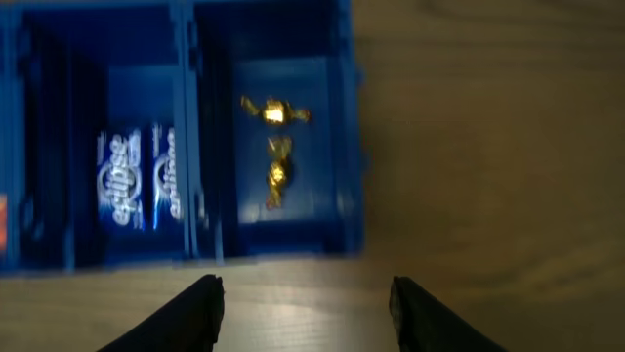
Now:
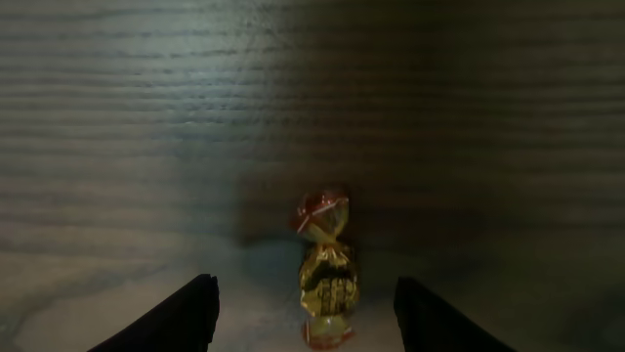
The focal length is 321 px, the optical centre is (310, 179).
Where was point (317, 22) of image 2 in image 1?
out of view
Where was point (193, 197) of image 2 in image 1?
out of view
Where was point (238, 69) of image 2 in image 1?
out of view
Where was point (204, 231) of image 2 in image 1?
out of view
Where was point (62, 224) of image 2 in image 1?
out of view
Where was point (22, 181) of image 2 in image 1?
out of view
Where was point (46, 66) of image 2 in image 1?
out of view
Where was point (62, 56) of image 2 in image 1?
out of view
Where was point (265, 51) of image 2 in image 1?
out of view
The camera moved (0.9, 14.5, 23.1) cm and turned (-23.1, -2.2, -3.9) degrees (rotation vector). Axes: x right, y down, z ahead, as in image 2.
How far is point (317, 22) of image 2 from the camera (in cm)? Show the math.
In image 1: out of view, so can't triangulate
Depth by eye ≈ 8.6 cm
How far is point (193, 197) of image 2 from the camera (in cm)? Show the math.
In image 1: out of view, so can't triangulate
Depth by eye ≈ 10.3 cm
